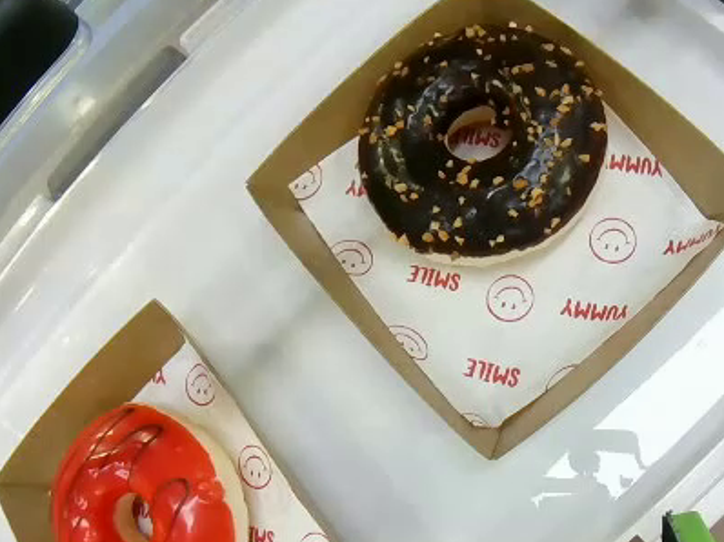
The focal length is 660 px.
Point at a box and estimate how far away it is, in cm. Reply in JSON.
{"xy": [723, 193], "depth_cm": 22.0}
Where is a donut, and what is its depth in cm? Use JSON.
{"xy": [488, 210], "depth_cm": 21.9}
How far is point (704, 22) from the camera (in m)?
0.231
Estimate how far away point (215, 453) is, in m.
0.240
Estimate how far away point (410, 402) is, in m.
0.247
